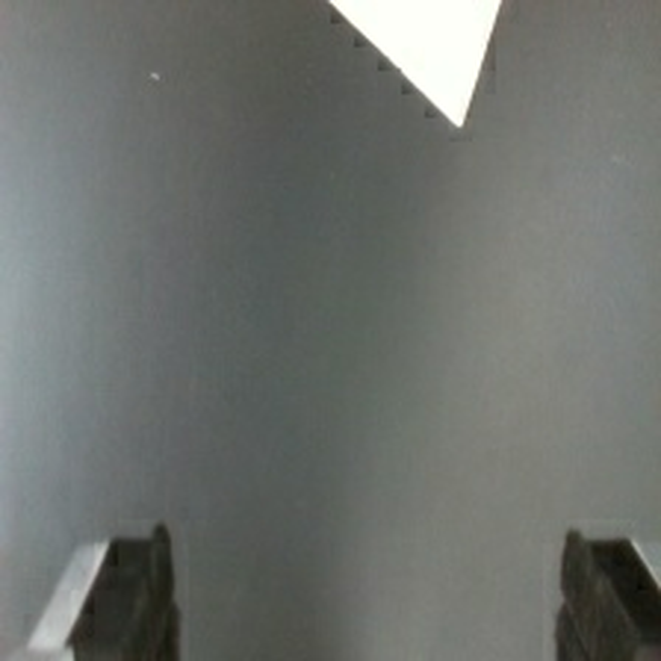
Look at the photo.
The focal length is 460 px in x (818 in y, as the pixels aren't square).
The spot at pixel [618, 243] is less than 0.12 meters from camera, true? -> Nope.
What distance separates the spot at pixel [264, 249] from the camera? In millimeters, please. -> I'd say 180 millimeters.
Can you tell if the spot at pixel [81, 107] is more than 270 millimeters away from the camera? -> Nope.
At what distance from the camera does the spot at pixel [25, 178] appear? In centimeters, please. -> 17 centimeters.
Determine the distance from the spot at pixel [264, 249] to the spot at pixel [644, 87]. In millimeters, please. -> The distance is about 153 millimeters.
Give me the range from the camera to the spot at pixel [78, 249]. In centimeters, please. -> Estimated at 17 centimeters.
